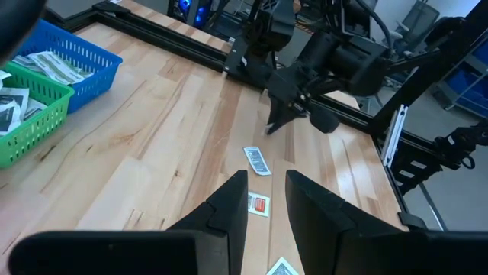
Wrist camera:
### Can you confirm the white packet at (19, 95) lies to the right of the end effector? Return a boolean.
False

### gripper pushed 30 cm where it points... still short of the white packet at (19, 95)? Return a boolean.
False

